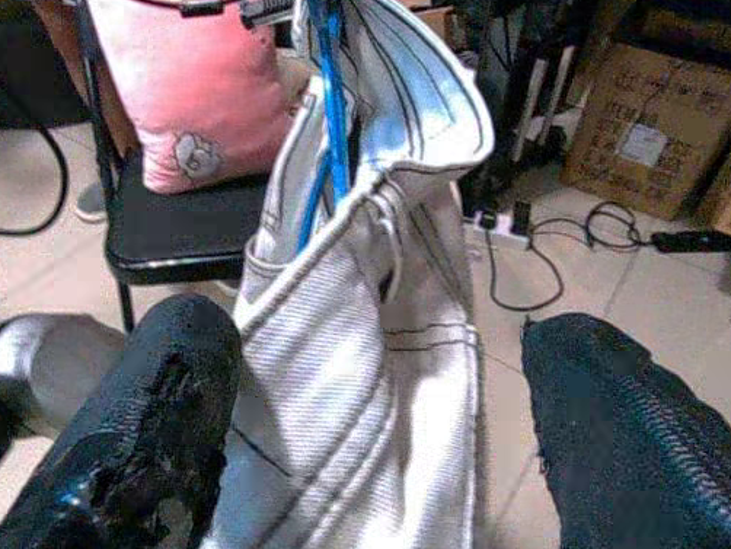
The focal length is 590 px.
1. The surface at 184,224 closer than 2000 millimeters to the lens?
yes
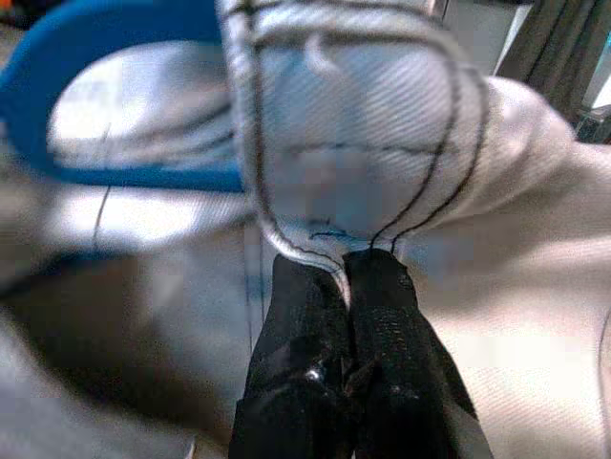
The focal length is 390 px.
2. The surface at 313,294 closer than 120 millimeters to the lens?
yes
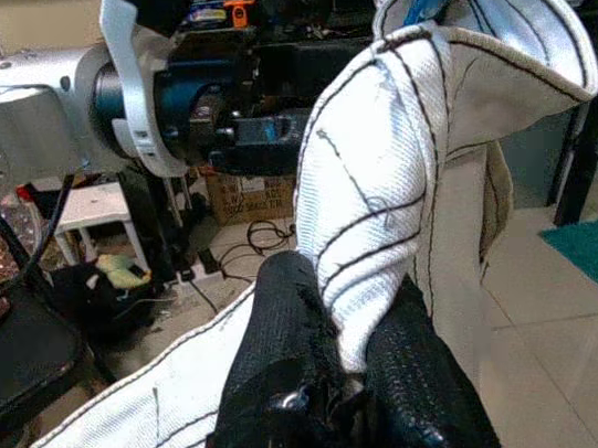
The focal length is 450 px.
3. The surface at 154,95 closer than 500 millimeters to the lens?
yes
